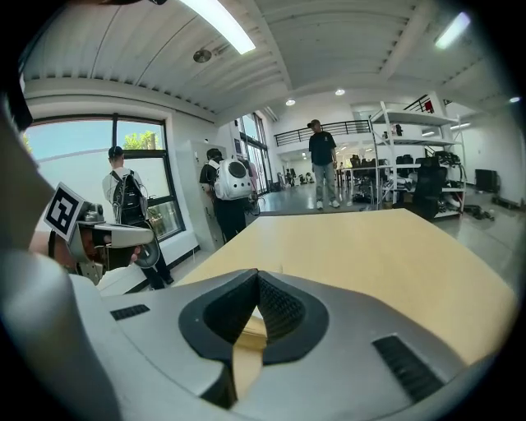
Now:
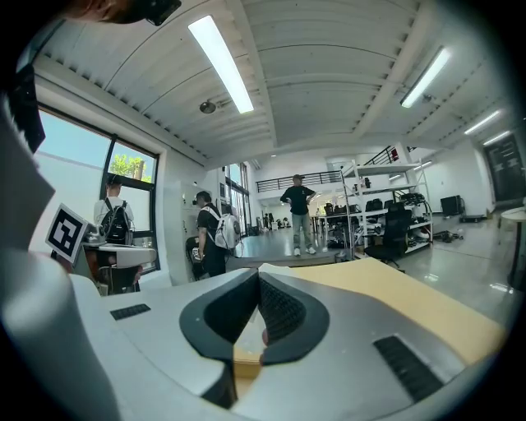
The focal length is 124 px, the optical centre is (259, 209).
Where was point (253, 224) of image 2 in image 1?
[274, 180]
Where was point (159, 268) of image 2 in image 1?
[184, 229]
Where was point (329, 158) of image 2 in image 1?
[356, 106]
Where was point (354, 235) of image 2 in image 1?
[382, 190]
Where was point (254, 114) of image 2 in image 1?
[258, 55]
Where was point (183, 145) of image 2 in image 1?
[188, 105]
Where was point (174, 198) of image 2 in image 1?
[187, 159]
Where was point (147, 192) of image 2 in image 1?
[160, 159]
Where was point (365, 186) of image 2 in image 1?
[396, 133]
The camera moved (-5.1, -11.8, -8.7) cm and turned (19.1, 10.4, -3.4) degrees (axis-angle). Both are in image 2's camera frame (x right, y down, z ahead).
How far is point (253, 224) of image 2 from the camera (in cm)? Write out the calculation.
Match in image 1: (274, 180)
Lens distortion: small
Corrected for the turn = (274, 180) rotated by (-19.1, -10.4, 3.4) degrees = (252, 222)
Shift in y = 222 − 224 = -2 px, too small to triangulate
Estimated depth ≈ 514.9 cm
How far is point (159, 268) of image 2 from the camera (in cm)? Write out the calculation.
Match in image 1: (184, 229)
Lens distortion: too large to triangulate
Estimated depth ≈ 176.5 cm
